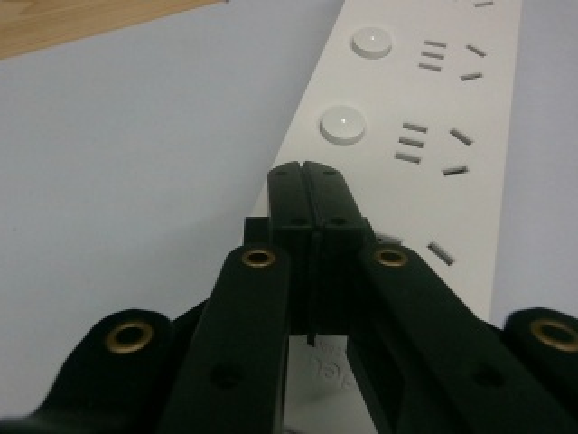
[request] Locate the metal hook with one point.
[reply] There isn't a metal hook in this view.
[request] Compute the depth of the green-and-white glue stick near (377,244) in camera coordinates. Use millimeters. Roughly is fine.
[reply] I don't see any green-and-white glue stick in this image.
